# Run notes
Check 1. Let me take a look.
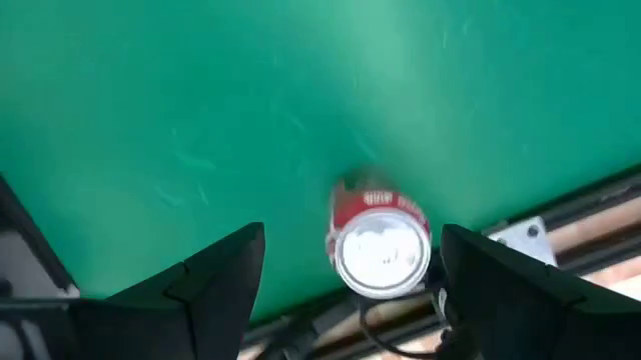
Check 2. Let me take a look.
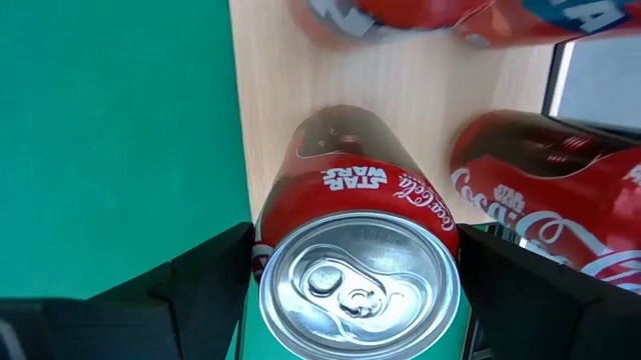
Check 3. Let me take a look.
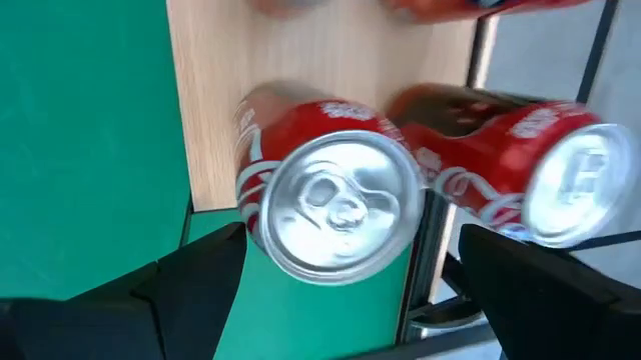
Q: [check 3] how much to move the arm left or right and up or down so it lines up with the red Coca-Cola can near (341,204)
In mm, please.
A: left: 5 mm; up: 12 mm
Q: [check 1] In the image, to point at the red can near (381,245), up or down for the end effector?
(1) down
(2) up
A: 1
